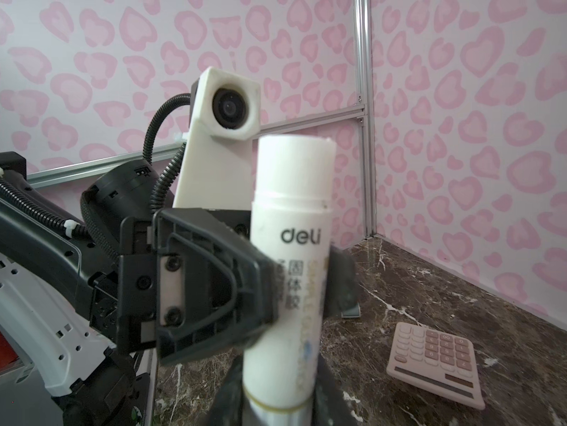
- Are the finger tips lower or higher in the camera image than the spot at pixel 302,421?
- higher
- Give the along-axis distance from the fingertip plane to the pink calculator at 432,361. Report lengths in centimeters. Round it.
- 18cm
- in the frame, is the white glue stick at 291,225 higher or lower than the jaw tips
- higher
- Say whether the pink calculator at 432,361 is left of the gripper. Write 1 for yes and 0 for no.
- 0
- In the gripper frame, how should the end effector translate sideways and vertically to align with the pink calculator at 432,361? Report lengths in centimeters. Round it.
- right: 26cm, down: 29cm
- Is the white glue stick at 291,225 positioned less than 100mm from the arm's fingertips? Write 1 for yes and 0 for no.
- 1
